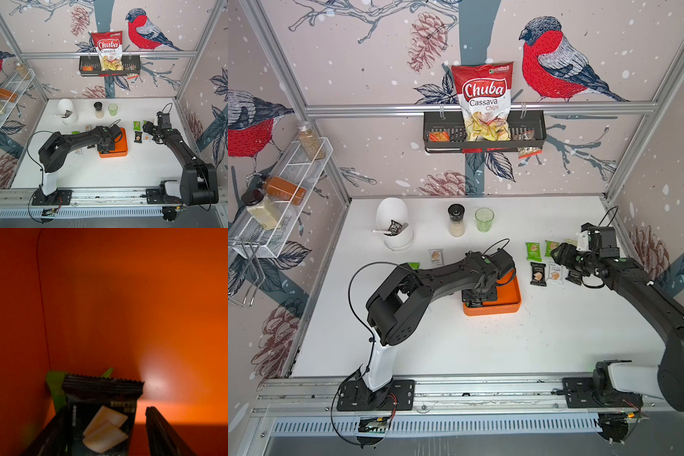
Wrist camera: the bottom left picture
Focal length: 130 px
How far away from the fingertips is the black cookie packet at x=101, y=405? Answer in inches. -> approximately 1.1 inches
